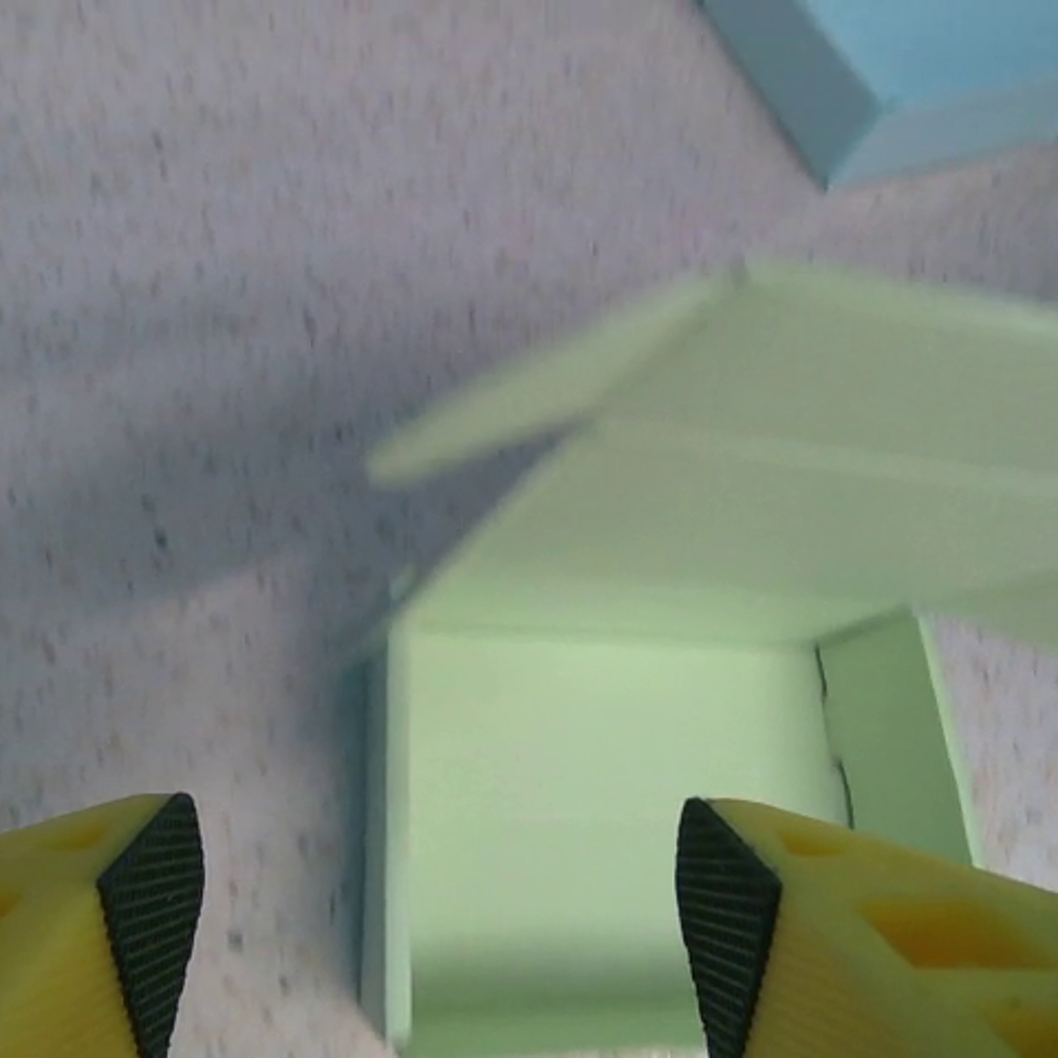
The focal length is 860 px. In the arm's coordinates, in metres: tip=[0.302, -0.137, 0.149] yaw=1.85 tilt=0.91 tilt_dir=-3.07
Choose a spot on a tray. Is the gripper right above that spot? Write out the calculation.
Tray: at (627, 772)
Spot straight below the gripper: (303, 872)
Gap right in the picture: about 0.090 m
Gap up in the picture: about 0.028 m
Picture right, in the arm's axes = (cos(yaw), sin(yaw)) = (cos(1.85), sin(1.85)) = (-0.276, 0.961)
Picture up, in the arm's axes = (-sin(yaw), cos(yaw)) = (-0.961, -0.276)
Move = gap right * picture right + gap up * picture up = 0.090 * (-0.276, 0.961) + 0.028 * (-0.961, -0.276) = (-0.052, 0.079) m
Target = tip + move = (0.302, -0.137) + (-0.052, 0.079) = (0.250, -0.058) m
Distance to move = sqrt((-0.052)^2 + 0.079^2) = 0.095 m
Lined up (within 0.02 m)? 0.095 >= 0.02, so no
